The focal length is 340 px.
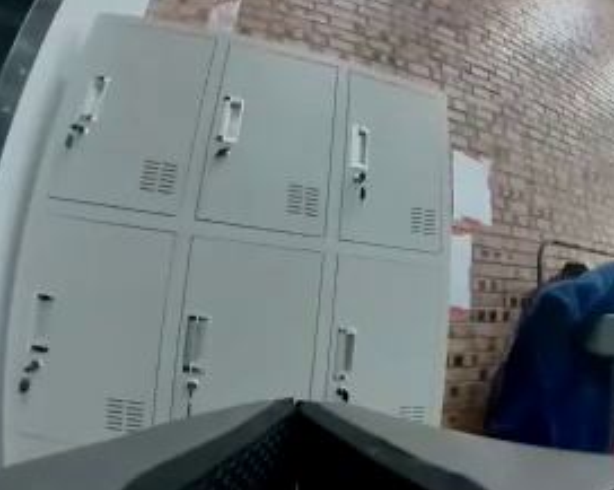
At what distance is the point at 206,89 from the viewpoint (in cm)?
65.1

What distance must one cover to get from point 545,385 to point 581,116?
225.3cm

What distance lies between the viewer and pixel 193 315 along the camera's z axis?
596 mm

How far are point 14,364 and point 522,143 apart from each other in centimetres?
195.7

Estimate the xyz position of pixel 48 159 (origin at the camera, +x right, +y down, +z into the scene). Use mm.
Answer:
(-498, -161, 550)

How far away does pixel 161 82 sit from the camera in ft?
2.055

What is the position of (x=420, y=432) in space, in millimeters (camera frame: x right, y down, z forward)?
(32, 52, 86)

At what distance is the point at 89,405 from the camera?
1.731ft

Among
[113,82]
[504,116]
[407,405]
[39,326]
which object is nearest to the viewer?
[39,326]

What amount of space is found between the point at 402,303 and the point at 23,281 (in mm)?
750

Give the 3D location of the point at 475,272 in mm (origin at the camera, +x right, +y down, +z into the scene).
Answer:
(661, 111, 1267)

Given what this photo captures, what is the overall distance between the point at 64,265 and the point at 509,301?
1.506m

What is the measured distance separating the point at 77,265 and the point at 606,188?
8.046 ft

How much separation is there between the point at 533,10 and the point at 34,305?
2780 millimetres

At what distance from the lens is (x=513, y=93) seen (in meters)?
1.467

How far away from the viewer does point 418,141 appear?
779 millimetres

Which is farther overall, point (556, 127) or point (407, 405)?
point (556, 127)

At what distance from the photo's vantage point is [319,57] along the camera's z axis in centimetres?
73.3

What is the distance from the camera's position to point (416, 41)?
133.3cm

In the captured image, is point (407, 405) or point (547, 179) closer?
point (407, 405)

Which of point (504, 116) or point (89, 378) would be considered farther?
point (504, 116)

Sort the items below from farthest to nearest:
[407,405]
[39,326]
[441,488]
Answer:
[407,405], [39,326], [441,488]

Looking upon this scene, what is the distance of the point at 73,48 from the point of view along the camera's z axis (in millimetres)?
596
